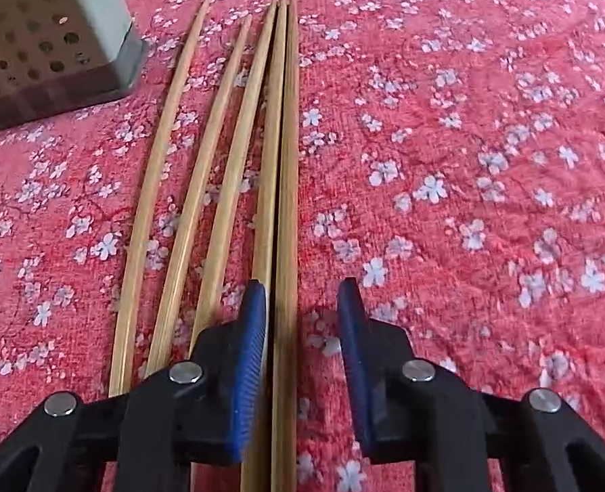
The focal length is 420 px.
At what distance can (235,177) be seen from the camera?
0.522 ft

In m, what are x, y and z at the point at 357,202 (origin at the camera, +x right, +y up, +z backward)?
(0.020, 0.016, -0.152)

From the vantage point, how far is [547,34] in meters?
0.19

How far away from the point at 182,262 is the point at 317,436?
0.243 ft

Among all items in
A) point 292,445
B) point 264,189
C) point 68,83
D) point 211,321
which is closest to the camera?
point 292,445

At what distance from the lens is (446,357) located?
0.12m

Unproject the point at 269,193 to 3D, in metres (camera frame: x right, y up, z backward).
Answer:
(-0.012, 0.019, -0.153)

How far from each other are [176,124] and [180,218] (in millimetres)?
60

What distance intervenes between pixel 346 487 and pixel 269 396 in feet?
0.12

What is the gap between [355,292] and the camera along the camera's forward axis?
115 millimetres

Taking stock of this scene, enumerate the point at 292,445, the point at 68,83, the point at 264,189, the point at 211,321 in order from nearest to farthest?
the point at 292,445
the point at 211,321
the point at 264,189
the point at 68,83

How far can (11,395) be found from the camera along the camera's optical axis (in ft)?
0.42

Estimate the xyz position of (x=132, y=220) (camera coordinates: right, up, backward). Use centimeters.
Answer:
(-6.9, 0.9, -16.2)

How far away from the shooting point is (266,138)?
16.8 centimetres

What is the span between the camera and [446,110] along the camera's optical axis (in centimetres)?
16.9

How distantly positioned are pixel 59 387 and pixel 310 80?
173 mm

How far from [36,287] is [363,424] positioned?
14.6 centimetres

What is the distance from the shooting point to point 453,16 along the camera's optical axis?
207mm

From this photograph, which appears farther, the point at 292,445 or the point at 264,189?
the point at 264,189

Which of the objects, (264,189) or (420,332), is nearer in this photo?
(420,332)

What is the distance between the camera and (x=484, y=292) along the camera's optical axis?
4.98 inches

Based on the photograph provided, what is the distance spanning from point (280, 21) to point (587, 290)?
206 millimetres

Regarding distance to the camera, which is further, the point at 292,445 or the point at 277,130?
the point at 277,130
